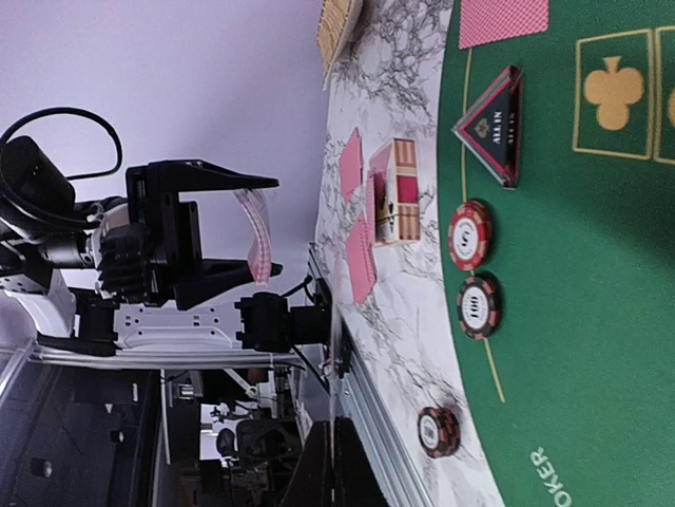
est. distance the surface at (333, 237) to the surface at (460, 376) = 36.6 cm
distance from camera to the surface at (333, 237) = 57.5 cm
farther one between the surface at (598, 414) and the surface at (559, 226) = The surface at (559, 226)
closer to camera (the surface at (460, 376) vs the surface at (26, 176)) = The surface at (26, 176)
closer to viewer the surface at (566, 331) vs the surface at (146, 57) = The surface at (566, 331)
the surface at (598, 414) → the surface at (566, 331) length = 4.4 cm
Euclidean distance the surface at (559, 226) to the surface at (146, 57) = 66.2 cm
